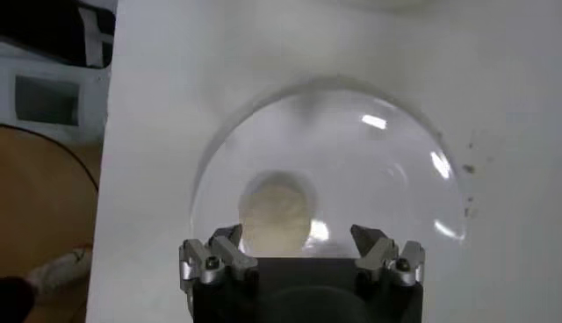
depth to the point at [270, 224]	32.8 cm
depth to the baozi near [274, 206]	33.0 cm
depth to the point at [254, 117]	31.5 cm
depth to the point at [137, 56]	32.9 cm
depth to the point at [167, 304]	32.8 cm
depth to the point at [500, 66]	36.1 cm
